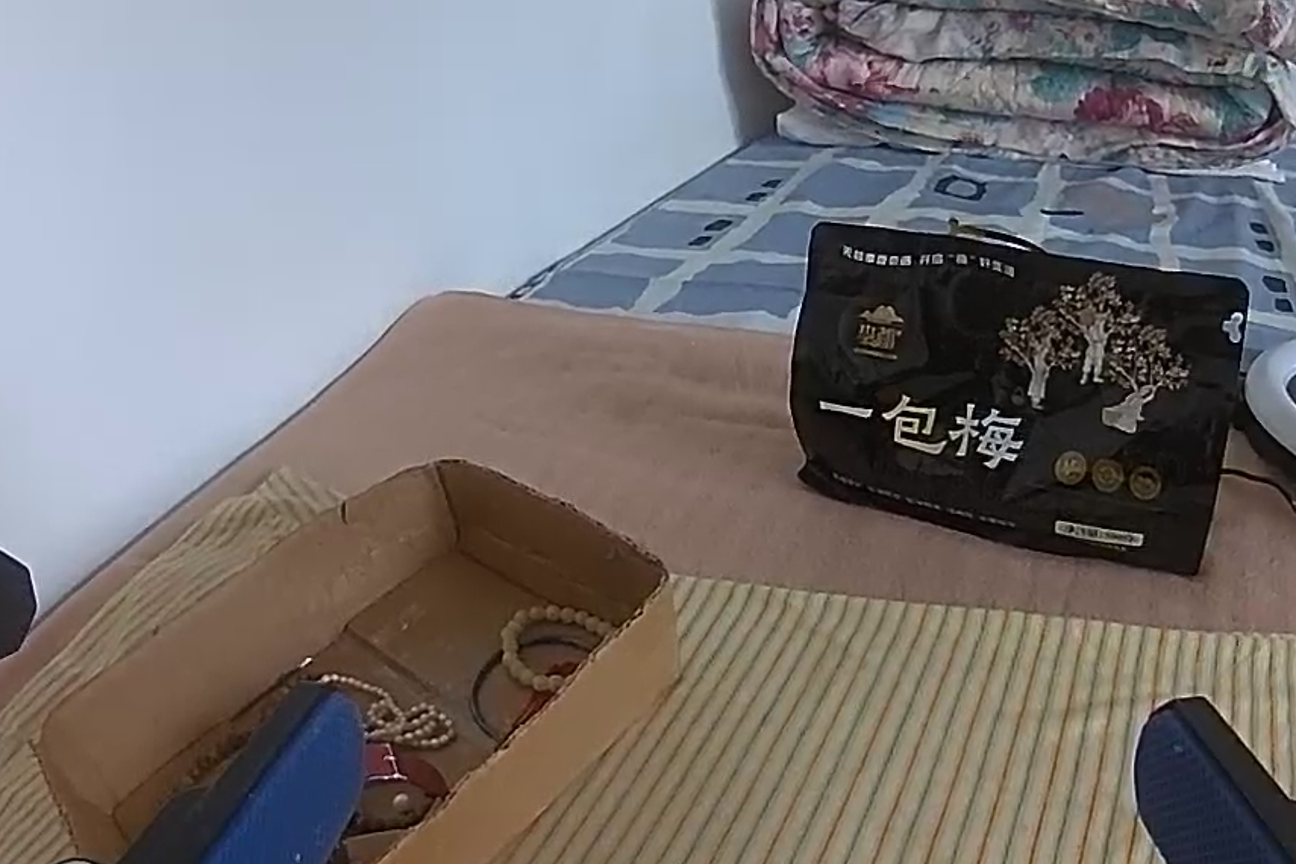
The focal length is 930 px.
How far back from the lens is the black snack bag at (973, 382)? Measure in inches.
Approx. 18.6in.

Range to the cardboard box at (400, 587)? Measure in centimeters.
Approx. 46.1cm.

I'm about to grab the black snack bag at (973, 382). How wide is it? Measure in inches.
Approx. 5.9in.

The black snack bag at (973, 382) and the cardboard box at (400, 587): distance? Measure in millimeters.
Approx. 317mm.

